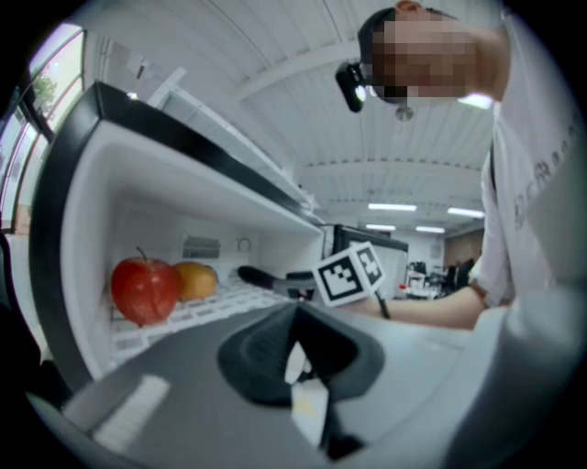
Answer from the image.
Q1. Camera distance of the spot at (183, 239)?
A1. Close to 239 mm.

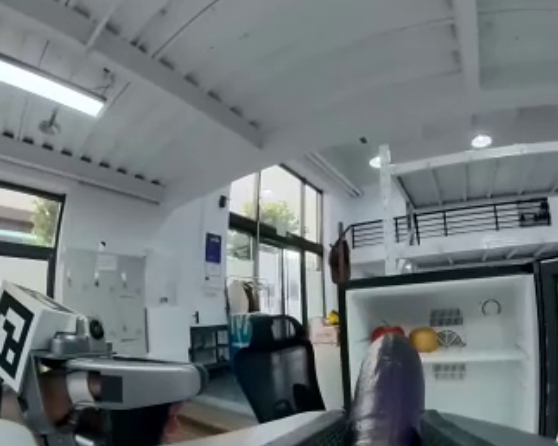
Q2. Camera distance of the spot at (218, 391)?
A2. Close to 2810 mm.

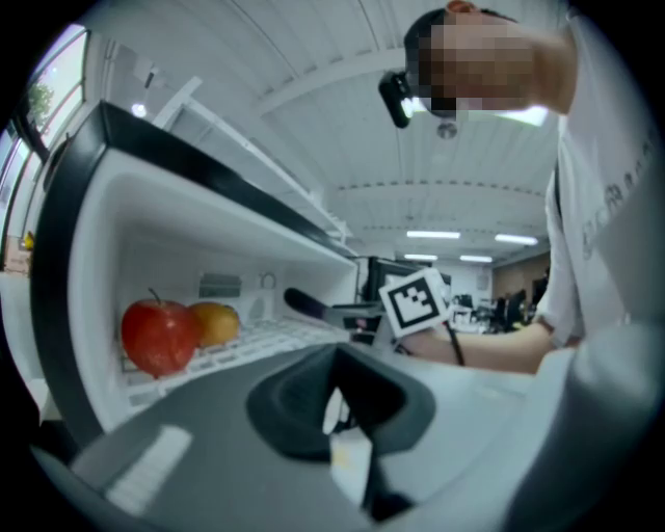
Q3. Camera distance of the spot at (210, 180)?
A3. Close to 73 mm.

